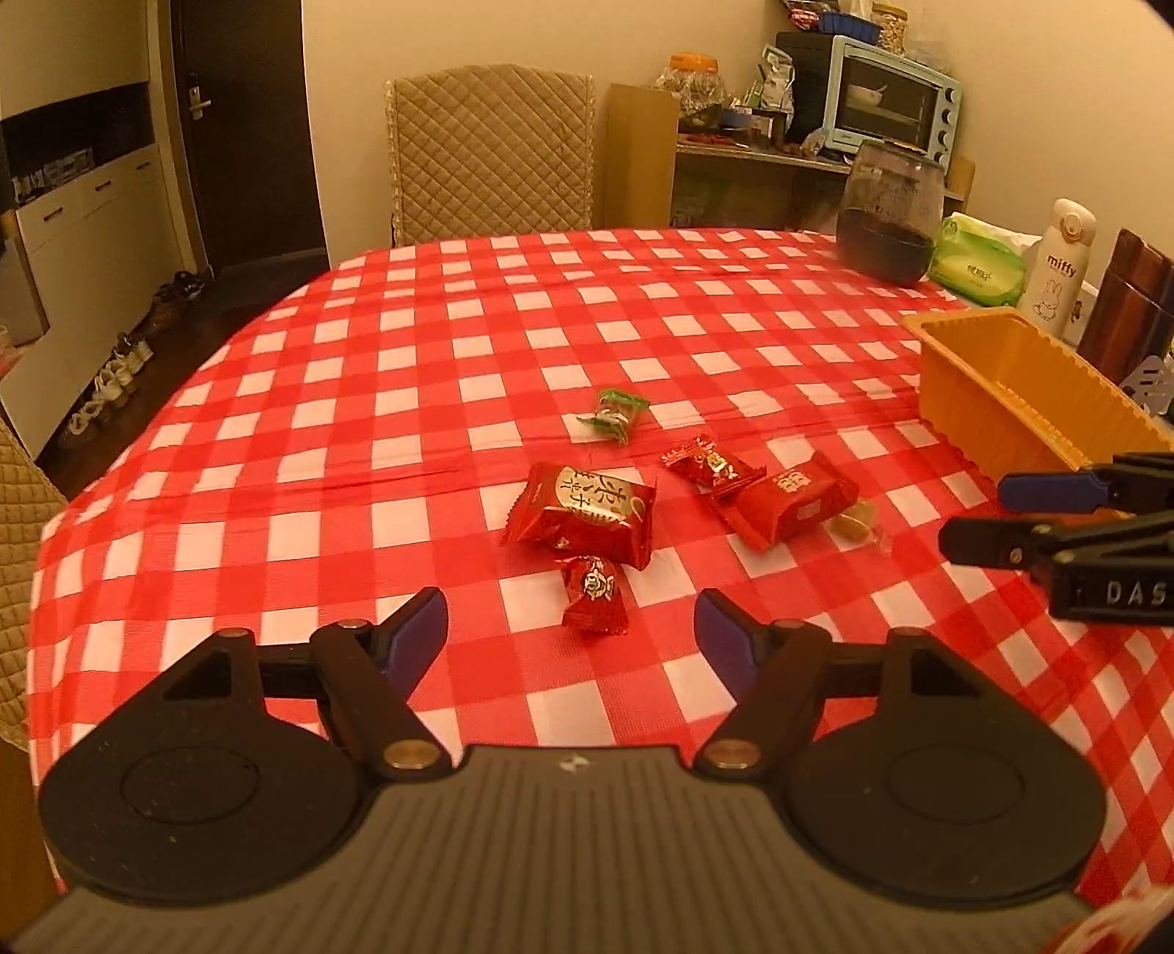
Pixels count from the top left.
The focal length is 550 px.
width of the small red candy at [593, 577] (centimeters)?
2.2 centimeters
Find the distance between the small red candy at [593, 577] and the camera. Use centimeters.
21.4 centimeters
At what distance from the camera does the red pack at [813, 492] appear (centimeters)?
23.9 centimeters
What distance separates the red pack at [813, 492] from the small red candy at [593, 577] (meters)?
0.112 meters
